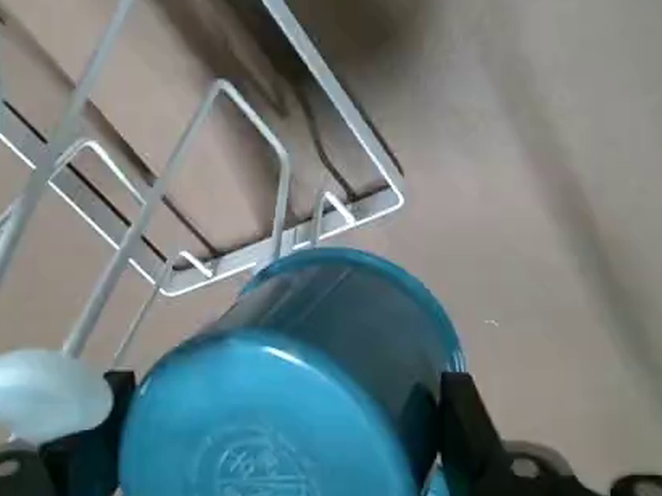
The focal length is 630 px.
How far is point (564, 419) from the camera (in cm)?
37.5
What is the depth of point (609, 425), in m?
0.377
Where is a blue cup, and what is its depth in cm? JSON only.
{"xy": [279, 445], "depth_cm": 11.9}
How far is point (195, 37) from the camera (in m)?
0.227
